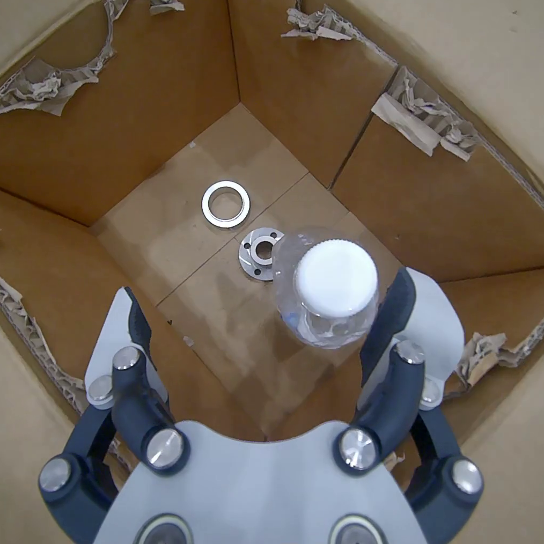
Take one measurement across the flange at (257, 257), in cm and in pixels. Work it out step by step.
Physical size ≈ 5.4 cm
Endpoints: (252, 277), (265, 227)
Size in pixels = √((265 − 252)² + (277 − 227)²) = 52 px
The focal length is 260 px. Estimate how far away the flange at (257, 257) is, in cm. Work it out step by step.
Distance from the camera = focal length × physical size / size in pixels = 260 × 5.4 / 52 = 27.0 cm
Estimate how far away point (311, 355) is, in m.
0.270
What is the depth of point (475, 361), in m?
0.128
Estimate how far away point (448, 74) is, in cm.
12.6
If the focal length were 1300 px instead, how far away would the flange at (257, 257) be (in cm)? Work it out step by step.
Distance from the camera = focal length × physical size / size in pixels = 1300 × 5.4 / 52 = 135.0 cm
